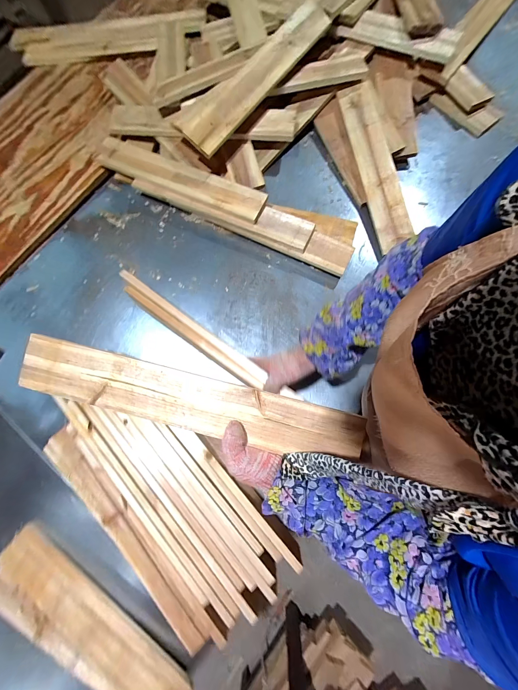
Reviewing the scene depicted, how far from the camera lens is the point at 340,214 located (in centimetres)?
67.5

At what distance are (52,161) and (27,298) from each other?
0.42 meters

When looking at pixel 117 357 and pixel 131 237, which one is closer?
pixel 117 357

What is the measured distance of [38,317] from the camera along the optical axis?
652mm

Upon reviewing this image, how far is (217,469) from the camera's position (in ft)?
1.61

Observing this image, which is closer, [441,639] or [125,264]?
[441,639]

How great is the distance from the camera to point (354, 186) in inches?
26.85

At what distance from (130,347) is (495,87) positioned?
1.16m

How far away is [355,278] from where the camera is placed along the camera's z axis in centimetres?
63.2

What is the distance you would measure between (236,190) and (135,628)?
95.3 cm

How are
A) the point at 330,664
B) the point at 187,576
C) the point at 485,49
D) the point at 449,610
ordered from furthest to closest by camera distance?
the point at 330,664, the point at 485,49, the point at 187,576, the point at 449,610

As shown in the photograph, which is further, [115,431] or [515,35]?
[515,35]

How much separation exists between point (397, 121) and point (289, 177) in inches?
11.77

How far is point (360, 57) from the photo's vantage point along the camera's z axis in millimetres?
667

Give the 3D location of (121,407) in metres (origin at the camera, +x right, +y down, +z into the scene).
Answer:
(-0.195, 0.088, 0.369)

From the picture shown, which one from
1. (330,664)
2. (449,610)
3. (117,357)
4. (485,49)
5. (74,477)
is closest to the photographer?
(449,610)

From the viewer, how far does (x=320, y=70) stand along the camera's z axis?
662mm

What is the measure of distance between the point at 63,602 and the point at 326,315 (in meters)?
0.73

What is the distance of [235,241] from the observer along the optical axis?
2.240 ft

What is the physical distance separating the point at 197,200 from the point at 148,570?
2.665 ft

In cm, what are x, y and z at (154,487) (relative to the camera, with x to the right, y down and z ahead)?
(-19.9, 27.1, 49.3)

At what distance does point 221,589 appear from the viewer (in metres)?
0.44

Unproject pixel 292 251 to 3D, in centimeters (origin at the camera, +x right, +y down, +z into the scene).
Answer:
(8.1, -22.9, 63.1)
